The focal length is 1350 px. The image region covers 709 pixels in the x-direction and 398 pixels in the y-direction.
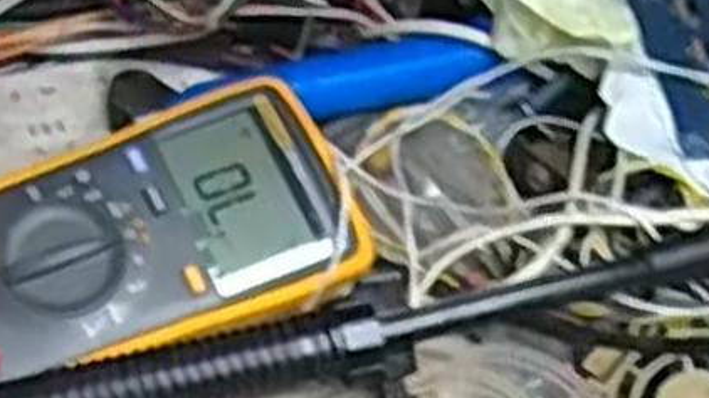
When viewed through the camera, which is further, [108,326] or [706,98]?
[706,98]

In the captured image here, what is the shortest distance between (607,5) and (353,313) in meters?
0.20

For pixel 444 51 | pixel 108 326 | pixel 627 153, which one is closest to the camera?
pixel 108 326

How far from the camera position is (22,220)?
48.2 centimetres

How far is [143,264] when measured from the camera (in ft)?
1.59

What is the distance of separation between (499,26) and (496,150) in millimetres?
54

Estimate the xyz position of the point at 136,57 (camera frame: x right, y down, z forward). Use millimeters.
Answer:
(-100, -65, 617)

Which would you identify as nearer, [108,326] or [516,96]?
[108,326]

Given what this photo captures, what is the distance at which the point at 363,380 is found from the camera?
0.47m

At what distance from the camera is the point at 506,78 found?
60.5 cm

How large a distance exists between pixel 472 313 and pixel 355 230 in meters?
0.06

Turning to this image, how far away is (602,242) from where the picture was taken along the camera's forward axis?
52.1 cm

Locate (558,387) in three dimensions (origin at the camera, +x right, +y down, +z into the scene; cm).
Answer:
(7.6, 7.0, 50.8)

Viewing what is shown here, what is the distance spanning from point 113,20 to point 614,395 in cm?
28.3

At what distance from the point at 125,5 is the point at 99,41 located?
20mm

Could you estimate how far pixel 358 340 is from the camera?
46.4 cm

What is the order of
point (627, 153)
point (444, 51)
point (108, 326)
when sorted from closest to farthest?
point (108, 326) < point (627, 153) < point (444, 51)

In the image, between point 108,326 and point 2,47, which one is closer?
point 108,326

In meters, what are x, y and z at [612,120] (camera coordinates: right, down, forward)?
(0.103, -0.032, 0.549)

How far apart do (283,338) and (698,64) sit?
0.22m

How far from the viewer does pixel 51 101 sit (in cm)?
59.8

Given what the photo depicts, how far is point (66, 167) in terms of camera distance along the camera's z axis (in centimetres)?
49.6

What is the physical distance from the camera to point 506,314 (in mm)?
489
